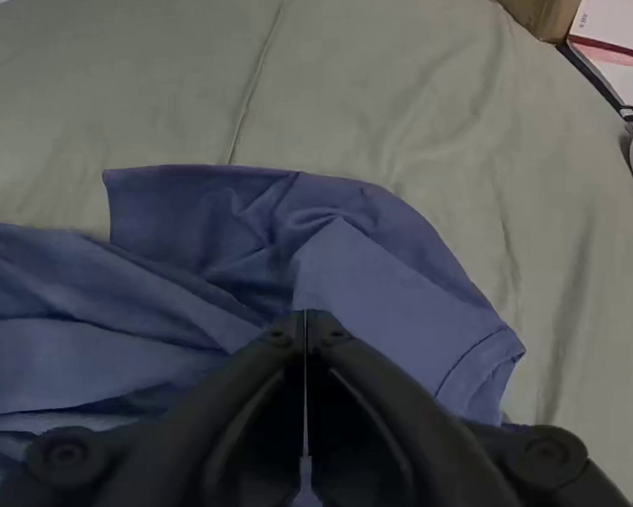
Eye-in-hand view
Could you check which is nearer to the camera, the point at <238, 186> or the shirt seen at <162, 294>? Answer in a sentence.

The shirt seen at <162, 294> is closer to the camera.

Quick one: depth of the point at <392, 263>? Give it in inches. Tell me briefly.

Approximately 7.6 inches.

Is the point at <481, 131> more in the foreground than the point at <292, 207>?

No

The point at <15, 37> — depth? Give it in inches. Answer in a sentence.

I'd estimate 15.1 inches.

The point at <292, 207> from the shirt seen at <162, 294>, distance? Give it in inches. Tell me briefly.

Somewhere around 3.8 inches.

